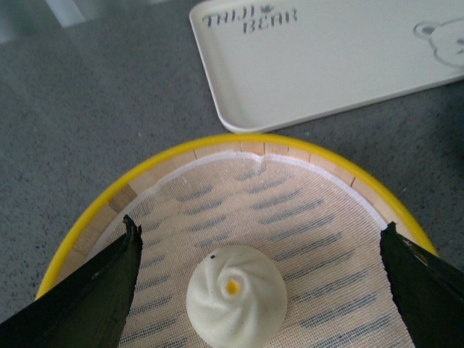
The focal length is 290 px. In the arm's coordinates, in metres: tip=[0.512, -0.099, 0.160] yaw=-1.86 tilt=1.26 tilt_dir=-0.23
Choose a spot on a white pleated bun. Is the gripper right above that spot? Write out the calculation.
White pleated bun: at (233, 294)
Spot straight below the gripper: (268, 301)
Offset right in the picture ≈ -0.016 m
Offset up in the picture ≈ 0.002 m
Picture right, in the arm's axes = (cos(yaw), sin(yaw)) = (cos(-1.86), sin(-1.86)) = (-0.285, -0.958)
Picture up, in the arm's axes = (-sin(yaw), cos(yaw)) = (0.958, -0.285)
Move = offset right · picture right + offset up · picture up = -0.016 · (-0.285, -0.958) + 0.002 · (0.958, -0.285) = (0.006, 0.015) m
New position = tip + move = (0.512, -0.099) + (0.006, 0.015) = (0.518, -0.084) m
Length of the move = √(0.006² + 0.015²) = 0.016 m
Lined up (within 0.02 m)? 0.016 < 0.02, so yes
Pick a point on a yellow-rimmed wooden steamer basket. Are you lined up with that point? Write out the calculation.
Yellow-rimmed wooden steamer basket: at (109, 210)
Spot straight below the gripper: (268, 301)
Offset right in the picture ≈ -0.102 m
Offset up in the picture ≈ 0.062 m
Picture right, in the arm's axes = (cos(yaw), sin(yaw)) = (cos(-1.86), sin(-1.86)) = (-0.285, -0.958)
Picture up, in the arm's axes = (-sin(yaw), cos(yaw)) = (0.958, -0.285)
Move = offset right · picture right + offset up · picture up = -0.102 · (-0.285, -0.958) + 0.062 · (0.958, -0.285) = (0.088, 0.080) m
New position = tip + move = (0.512, -0.099) + (0.088, 0.080) = (0.600, -0.019) m
Length of the move = √(0.088² + 0.080²) = 0.119 m
Lined up (within 0.02 m)? 0.119 ≥ 0.02, so no
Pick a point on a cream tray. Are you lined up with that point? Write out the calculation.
Cream tray: at (341, 65)
Spot straight below the gripper: (268, 301)
Offset right in the picture ≈ 0.103 m
Offset up in the picture ≈ 0.270 m
Picture right, in the arm's axes = (cos(yaw), sin(yaw)) = (cos(-1.86), sin(-1.86)) = (-0.285, -0.958)
Picture up, in the arm's axes = (-sin(yaw), cos(yaw)) = (0.958, -0.285)
Move = offset right · picture right + offset up · picture up = 0.103 · (-0.285, -0.958) + 0.270 · (0.958, -0.285) = (0.229, -0.176) m
New position = tip + move = (0.512, -0.099) + (0.229, -0.176) = (0.741, -0.275) m
Length of the move = √(0.229² + (-0.176)²) = 0.289 m
Lined up (within 0.02 m)? 0.289 ≥ 0.02, so no
